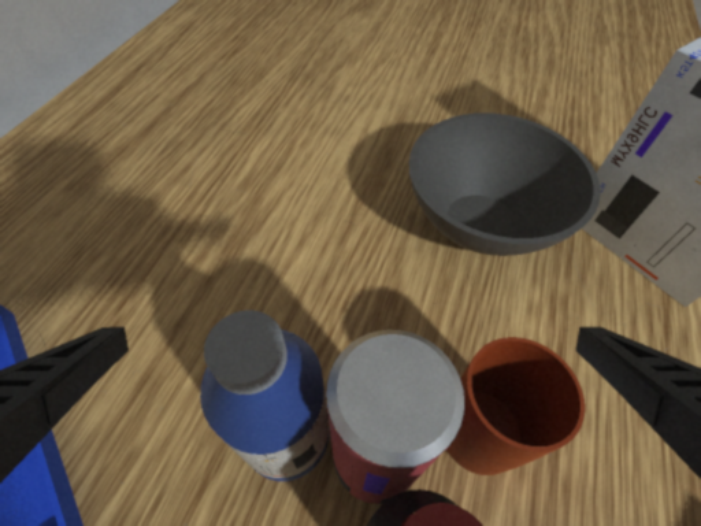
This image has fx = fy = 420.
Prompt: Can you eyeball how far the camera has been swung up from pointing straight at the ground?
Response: ~35°

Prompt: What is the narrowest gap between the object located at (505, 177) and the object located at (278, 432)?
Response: ~5.5 inches

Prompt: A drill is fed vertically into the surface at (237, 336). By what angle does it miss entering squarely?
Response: ~0°

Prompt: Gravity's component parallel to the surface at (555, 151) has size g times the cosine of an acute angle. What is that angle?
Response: ~18°

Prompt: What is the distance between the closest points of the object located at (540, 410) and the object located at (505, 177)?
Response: ~3.2 inches

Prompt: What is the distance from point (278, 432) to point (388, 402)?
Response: ~2.1 inches

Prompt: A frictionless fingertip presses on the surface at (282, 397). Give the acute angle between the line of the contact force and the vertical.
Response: ~61°

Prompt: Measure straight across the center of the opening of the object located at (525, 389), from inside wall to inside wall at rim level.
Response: ~2.1 inches

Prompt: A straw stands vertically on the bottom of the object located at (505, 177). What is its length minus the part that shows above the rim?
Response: ~2.4 inches

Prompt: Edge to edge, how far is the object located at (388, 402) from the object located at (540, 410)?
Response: ~0.6 inches

